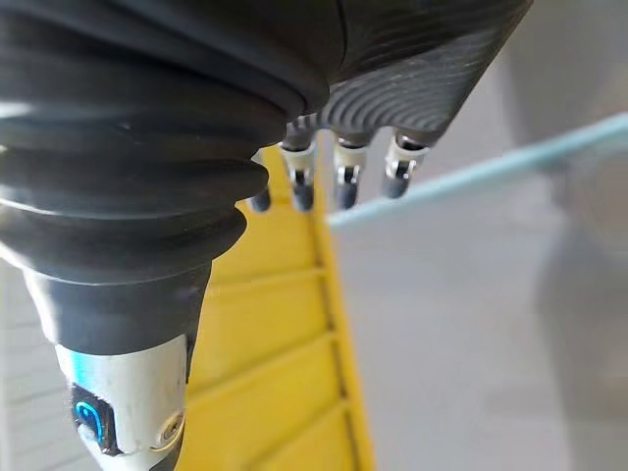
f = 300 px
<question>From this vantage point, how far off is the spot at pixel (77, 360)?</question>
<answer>6.0 centimeters</answer>
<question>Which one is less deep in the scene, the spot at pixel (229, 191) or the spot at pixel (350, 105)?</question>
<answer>The spot at pixel (229, 191)</answer>
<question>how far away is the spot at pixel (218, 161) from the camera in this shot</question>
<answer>5.9 centimeters</answer>
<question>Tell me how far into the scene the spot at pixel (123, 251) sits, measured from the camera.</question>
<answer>5.3 centimeters</answer>
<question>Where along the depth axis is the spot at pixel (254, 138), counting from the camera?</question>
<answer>6.3 centimeters</answer>
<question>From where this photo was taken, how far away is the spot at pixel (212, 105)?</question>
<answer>5.1 centimeters</answer>
